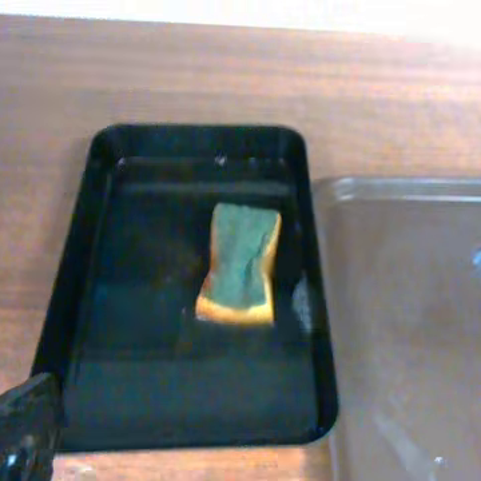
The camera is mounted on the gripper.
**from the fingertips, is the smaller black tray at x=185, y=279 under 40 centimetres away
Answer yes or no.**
Yes

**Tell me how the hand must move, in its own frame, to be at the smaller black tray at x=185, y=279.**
7.5 centimetres left, then 10.6 centimetres down, then 22.5 centimetres forward

